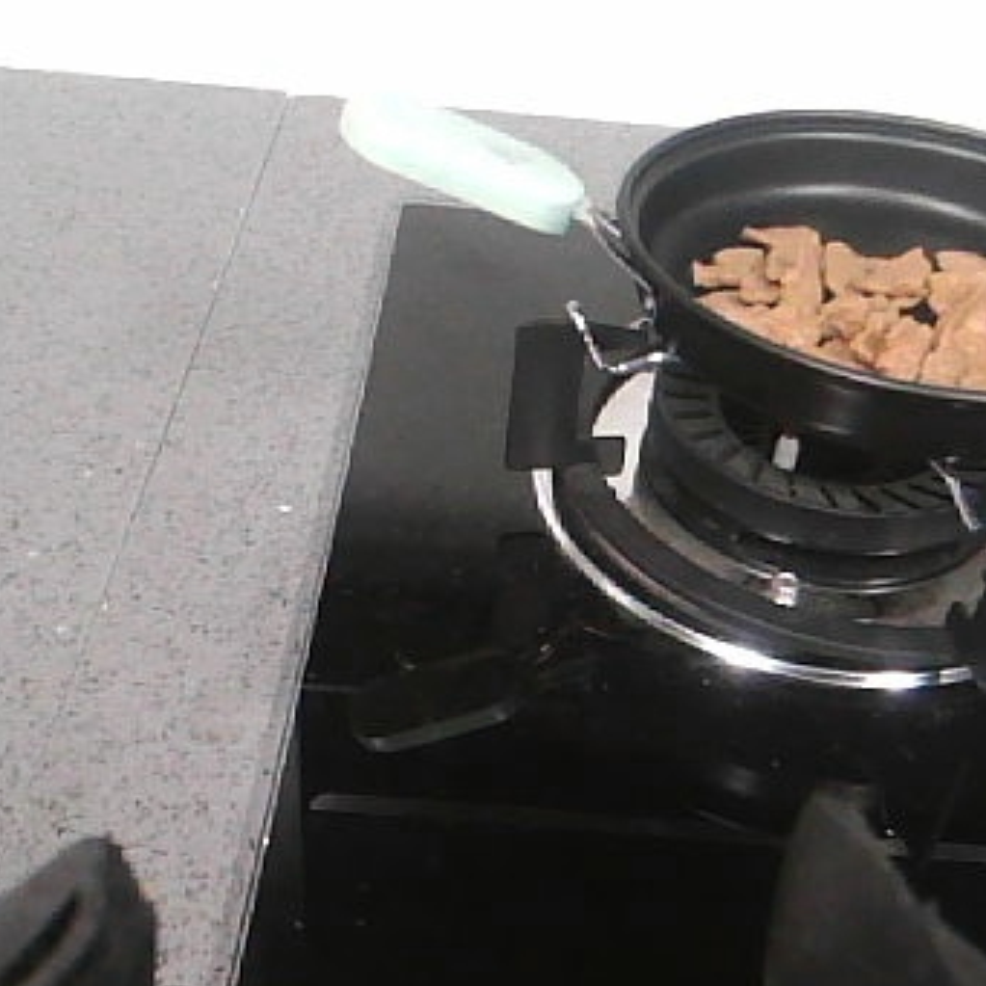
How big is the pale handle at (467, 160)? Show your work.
True span ≈ 6.3 cm
Endpoints: (346, 110), (578, 206)
Apparent span = √((578 - 346)² + (206 - 110)²) = 251 px
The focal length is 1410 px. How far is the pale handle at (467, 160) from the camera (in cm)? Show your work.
Depth = focal length × true span / apparent span = 1410 × 6.3 / 251 = 35.4 cm
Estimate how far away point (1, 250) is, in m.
0.537
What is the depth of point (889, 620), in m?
0.389
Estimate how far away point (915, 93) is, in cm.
64.8
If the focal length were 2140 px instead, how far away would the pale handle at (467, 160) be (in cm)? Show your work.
Depth = focal length × true span / apparent span = 2140 × 6.3 / 251 = 53.7 cm
